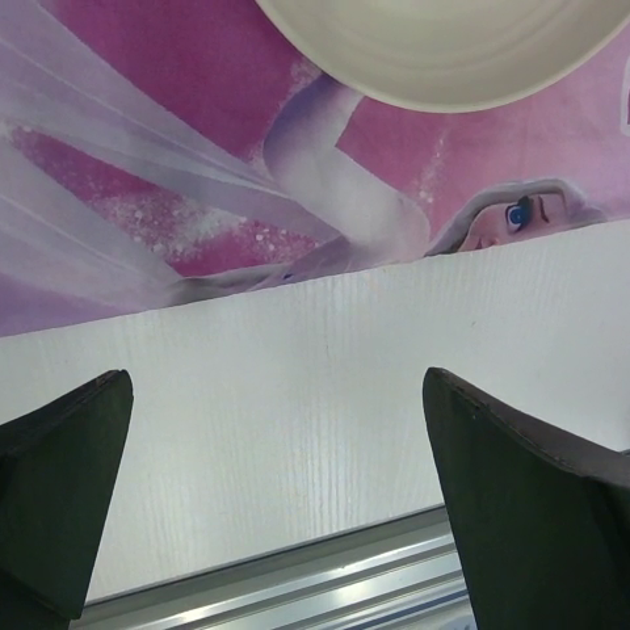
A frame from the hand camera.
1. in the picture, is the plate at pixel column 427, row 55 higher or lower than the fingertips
In the picture, the plate at pixel column 427, row 55 appears higher than the fingertips.
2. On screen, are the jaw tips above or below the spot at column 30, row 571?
In the image, the jaw tips are above the spot at column 30, row 571.
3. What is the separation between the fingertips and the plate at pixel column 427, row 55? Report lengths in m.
Looks like 0.138 metres.
